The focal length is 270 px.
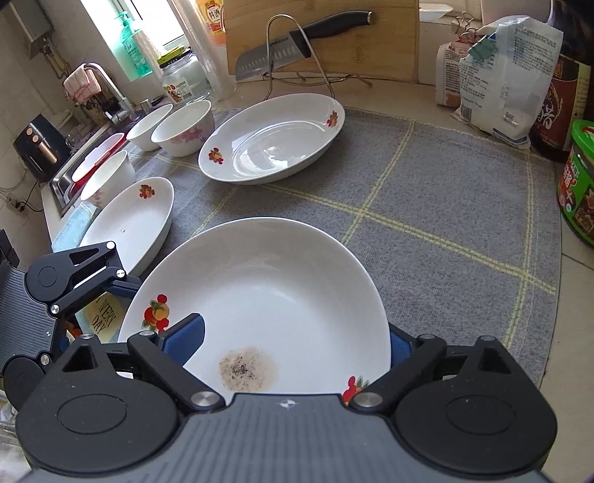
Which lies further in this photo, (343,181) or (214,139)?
(214,139)

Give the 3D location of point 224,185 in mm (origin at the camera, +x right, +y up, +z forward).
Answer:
(-74, 79, 310)

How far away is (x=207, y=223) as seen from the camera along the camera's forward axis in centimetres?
28.2

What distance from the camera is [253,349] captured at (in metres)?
0.153

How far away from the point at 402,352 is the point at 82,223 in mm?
555

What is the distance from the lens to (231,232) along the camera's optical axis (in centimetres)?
17.3

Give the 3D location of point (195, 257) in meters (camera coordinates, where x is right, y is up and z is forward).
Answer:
(-0.061, -0.002, 0.177)

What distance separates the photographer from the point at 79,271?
0.549 ft

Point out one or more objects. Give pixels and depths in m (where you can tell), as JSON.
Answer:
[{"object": "knife", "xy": [282, 48], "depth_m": 0.325}, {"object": "grey mat", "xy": [446, 193], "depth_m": 0.210}, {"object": "sink", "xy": [63, 178], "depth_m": 0.851}, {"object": "green jar", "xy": [579, 186]}, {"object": "cutting board", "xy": [390, 45], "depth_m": 0.233}]

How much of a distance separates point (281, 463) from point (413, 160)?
0.272m

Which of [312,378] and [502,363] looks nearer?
[502,363]

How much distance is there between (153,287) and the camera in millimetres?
171

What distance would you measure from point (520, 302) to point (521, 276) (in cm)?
2.1

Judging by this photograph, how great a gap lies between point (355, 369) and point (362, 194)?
164 mm

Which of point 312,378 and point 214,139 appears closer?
point 312,378

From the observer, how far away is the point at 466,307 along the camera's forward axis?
0.155m

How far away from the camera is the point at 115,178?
35.0 cm

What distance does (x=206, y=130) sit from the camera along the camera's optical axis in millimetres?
366
